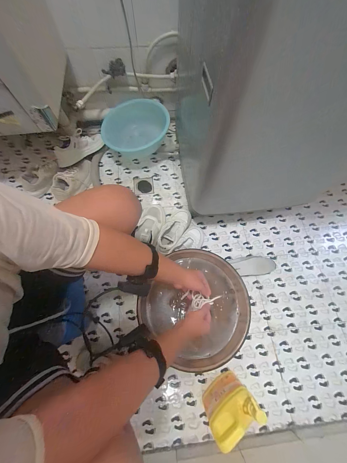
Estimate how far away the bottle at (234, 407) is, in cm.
55.9
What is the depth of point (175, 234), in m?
0.787
